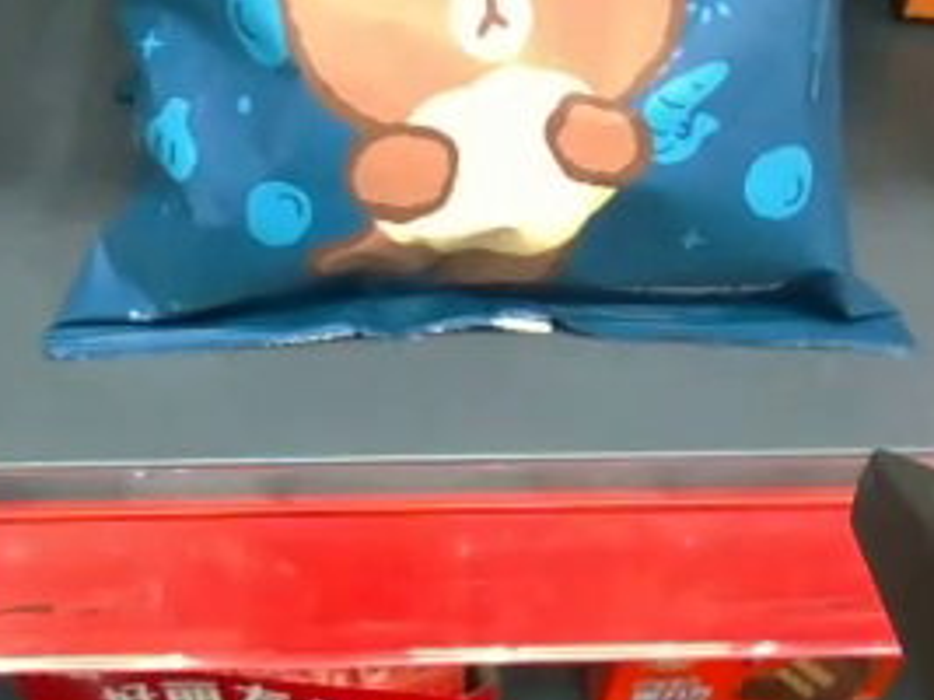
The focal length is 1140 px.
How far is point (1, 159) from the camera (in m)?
0.320
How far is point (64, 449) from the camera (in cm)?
24.4
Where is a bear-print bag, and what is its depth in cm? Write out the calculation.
Pixel: (494, 78)
Opposite edges: (143, 120), (839, 114)
Size in pixels = √((839 - 143)² + (120 - 114)²) = 696 px
Real size ≈ 14.3 cm
Depth = focal length × real size / size in pixels = 1140 × 14.3 / 696 = 23.4 cm
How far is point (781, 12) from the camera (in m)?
0.221
